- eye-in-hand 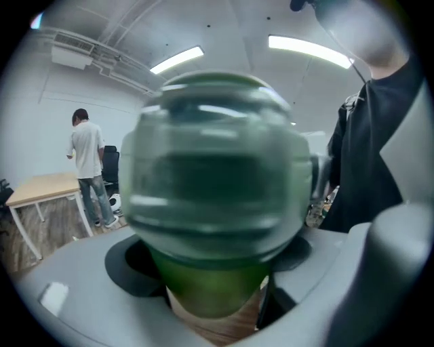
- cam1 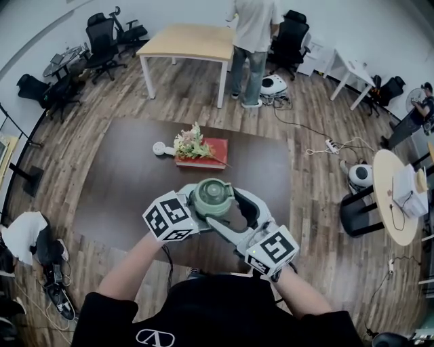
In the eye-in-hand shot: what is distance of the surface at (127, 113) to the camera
2.17 metres

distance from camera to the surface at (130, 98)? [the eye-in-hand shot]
2.07 metres

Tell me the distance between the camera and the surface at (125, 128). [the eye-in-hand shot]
2.27 metres

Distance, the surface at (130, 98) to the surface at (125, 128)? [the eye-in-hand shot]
0.92 metres

